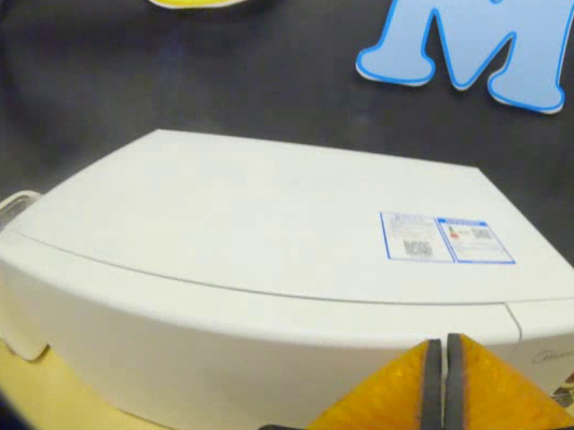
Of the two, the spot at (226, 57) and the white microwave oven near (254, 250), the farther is the spot at (226, 57).
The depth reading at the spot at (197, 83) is 48.6 cm.
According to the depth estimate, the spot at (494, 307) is 15.0 cm from the camera.
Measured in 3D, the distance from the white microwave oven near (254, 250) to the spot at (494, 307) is 13.7 cm.
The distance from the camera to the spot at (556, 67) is 37.8 cm.
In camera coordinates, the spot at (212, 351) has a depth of 16.6 cm.
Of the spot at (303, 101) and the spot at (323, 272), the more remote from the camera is the spot at (303, 101).
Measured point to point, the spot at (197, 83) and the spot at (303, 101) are 17.1 cm apart.
